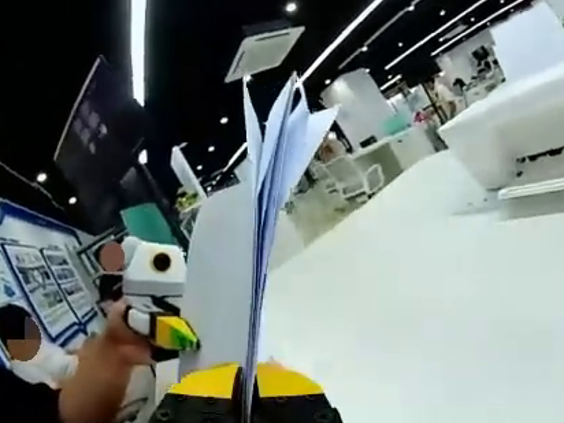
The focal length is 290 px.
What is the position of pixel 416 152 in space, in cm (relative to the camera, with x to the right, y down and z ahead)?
(176.8, -78.2, 342.5)

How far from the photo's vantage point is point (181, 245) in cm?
100.6

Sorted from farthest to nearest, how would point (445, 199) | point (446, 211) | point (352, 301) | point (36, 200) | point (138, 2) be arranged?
point (36, 200) → point (138, 2) → point (445, 199) → point (446, 211) → point (352, 301)

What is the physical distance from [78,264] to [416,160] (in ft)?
17.924

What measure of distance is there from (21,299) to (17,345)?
1293 millimetres

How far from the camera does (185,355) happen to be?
220 millimetres

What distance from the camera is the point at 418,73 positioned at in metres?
3.471

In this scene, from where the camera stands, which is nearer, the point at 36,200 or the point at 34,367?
the point at 34,367

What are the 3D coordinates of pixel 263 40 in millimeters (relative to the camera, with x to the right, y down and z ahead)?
(-151, -1979, 2905)

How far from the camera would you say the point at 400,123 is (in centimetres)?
406.0

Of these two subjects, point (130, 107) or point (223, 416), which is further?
point (130, 107)

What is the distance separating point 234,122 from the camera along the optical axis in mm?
5255

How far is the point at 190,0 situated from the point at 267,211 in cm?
293.2

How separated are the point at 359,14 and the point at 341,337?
454.2cm

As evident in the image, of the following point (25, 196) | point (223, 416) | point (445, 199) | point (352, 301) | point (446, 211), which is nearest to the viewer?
point (223, 416)

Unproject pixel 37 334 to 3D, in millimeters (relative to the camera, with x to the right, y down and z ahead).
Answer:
(-1208, 604, 954)

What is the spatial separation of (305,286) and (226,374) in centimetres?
47.1

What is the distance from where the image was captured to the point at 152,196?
3.291 ft

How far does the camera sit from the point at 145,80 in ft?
8.058

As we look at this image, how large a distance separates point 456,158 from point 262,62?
10.768ft

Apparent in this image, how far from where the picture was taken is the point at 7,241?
1.859 m

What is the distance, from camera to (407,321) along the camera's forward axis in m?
0.281
